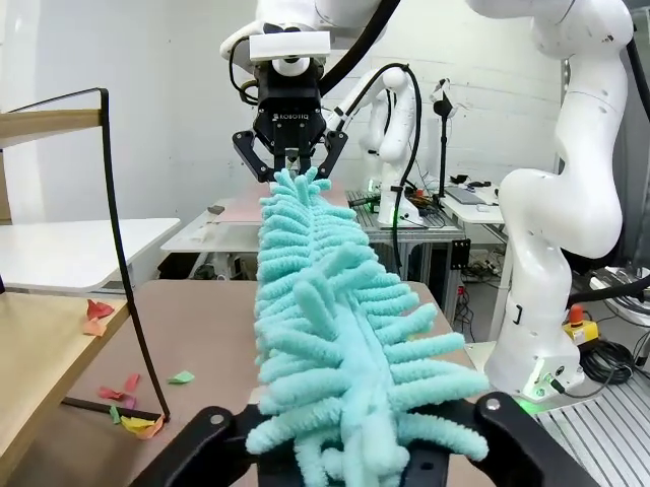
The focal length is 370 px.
As seen in the photo, which lies farther from the camera: the spot at (135, 188) or the spot at (72, 47)? The spot at (135, 188)
Give me the depth of the spot at (466, 309). (in m) 2.37 m
please estimate depth for the spot at (522, 132)
(in m) 3.01 m
Can you tell me which is farther away, the spot at (620, 103) or the spot at (465, 177)? The spot at (465, 177)
What's the depth to the spot at (516, 344)? (in m) 0.56 m
The spot at (620, 103) to the spot at (522, 132), how far? (in m) 3.10 m
How far is the spot at (135, 188) to the spot at (516, 344)? (in m) 2.45 m
What is the distance between the spot at (72, 47) and the spot at (465, 177), measured point to point? (in m) 2.60 m
